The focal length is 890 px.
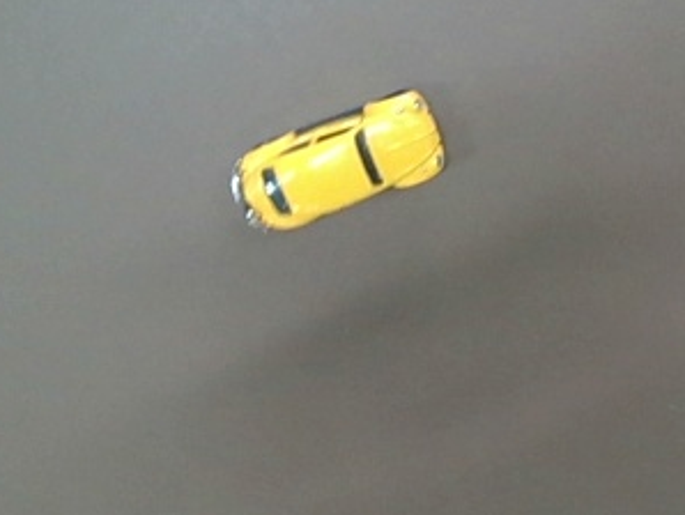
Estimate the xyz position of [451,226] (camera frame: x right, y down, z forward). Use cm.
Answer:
(6.1, -1.7, 49.3)

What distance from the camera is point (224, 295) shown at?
0.51 meters

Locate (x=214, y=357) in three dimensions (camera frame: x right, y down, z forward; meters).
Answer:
(-0.070, 0.056, 0.521)

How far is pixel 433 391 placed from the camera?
0.52 metres

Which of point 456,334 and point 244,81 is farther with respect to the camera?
point 456,334

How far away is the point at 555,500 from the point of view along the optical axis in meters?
0.54

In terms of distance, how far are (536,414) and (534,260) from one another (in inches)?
3.77

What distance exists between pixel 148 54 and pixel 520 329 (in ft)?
0.82

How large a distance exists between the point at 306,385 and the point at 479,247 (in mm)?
127

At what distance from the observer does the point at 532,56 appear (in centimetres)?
46.5

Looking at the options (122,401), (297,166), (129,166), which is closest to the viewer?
(297,166)

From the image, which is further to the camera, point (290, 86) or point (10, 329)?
point (10, 329)

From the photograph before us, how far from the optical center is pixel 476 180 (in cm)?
48.5

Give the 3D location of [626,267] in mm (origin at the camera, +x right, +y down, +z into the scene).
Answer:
(163, 6, 494)

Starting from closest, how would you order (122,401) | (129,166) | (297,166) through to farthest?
(297,166)
(129,166)
(122,401)

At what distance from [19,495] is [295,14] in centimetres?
31.8

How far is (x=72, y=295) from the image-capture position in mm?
515

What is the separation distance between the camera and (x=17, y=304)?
51.7 cm

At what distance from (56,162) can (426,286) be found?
206mm

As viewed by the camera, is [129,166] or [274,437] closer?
[129,166]

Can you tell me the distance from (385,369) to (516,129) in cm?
15.6

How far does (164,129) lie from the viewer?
1.597 ft

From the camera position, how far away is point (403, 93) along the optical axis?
0.47m
